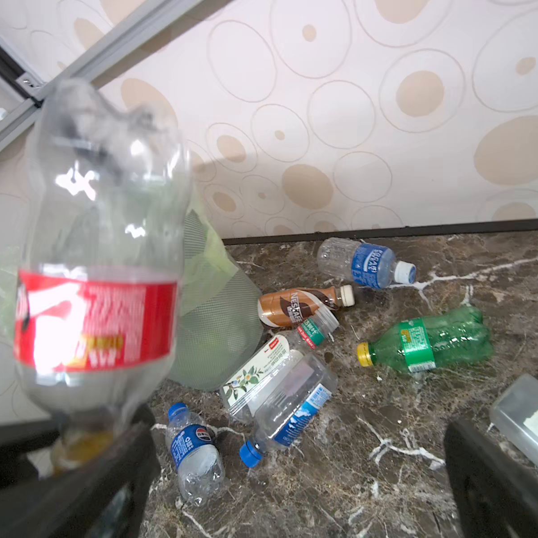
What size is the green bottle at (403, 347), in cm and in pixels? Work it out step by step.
True size ≈ 15.8 cm
Edge pixels: (357, 357), (488, 329)
Size in pixels = √((488 − 357)² + (357 − 329)²) = 134 px
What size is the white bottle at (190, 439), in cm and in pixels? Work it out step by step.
True size ≈ 15.3 cm
Edge pixels: (180, 402), (207, 499)
Size in pixels = √((207 − 180)² + (499 − 402)²) = 101 px
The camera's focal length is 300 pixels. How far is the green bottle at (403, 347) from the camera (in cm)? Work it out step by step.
Depth = focal length × true size ÷ size in pixels = 300 × 15.8 ÷ 134 = 35.4 cm
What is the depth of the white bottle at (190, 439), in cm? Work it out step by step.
Depth = focal length × true size ÷ size in pixels = 300 × 15.3 ÷ 101 = 45.4 cm
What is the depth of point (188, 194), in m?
0.128
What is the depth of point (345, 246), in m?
0.505
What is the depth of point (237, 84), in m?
0.459
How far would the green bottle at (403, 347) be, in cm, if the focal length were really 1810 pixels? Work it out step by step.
Depth = focal length × true size ÷ size in pixels = 1810 × 15.8 ÷ 134 = 213.4 cm
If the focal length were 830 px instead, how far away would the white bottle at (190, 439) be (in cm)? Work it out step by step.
Depth = focal length × true size ÷ size in pixels = 830 × 15.3 ÷ 101 = 125.7 cm
